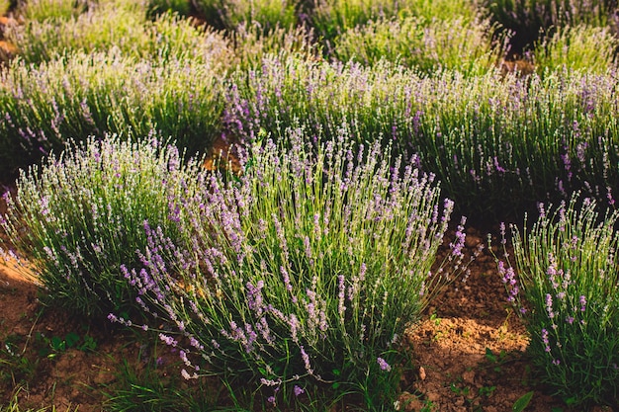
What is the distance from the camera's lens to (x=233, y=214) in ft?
8.74

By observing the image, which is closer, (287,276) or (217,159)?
(287,276)

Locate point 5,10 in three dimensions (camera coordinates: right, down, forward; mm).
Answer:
(-3727, -2400, 7742)

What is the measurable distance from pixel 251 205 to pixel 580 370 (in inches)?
59.0

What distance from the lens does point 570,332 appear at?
2.36 m

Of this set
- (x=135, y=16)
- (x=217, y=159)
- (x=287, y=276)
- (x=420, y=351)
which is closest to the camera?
(x=287, y=276)

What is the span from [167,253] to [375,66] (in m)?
2.32

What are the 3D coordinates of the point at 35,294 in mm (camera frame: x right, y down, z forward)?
(-1433, 465, 3299)

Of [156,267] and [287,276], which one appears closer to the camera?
[287,276]

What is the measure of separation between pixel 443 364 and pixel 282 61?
3283mm

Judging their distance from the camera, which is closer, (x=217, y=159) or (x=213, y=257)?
(x=213, y=257)

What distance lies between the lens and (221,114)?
4789 millimetres

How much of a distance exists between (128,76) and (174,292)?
2.01 metres

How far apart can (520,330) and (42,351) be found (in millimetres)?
2236

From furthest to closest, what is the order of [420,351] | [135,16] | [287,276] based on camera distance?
[135,16] > [420,351] > [287,276]

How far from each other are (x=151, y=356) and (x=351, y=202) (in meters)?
1.16

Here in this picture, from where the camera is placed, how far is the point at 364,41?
5.59 metres

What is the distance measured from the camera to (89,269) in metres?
2.96

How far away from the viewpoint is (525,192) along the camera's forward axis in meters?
3.46

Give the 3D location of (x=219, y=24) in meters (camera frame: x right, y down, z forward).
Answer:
(-1.04, -2.08, 7.23)

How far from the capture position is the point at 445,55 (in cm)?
497

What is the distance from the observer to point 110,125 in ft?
14.1

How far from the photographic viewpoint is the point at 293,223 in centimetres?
285
